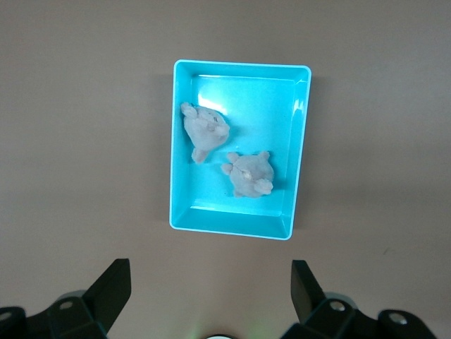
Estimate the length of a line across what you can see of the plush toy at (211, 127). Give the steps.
Actual size ≈ 8.0 cm
Opposite edges: (187, 134), (226, 124)
Size in the image = √((226 - 187)² + (134 - 124)²) = 40 px
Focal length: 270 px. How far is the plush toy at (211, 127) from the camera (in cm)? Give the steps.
Distance = focal length × actual size / size in the image = 270 × 8.0 / 40 = 54.0 cm
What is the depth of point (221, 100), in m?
0.59
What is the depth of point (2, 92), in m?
0.63
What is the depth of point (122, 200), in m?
0.66
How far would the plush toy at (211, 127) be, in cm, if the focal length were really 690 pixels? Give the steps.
Distance = focal length × actual size / size in the image = 690 × 8.0 / 40 = 138.0 cm
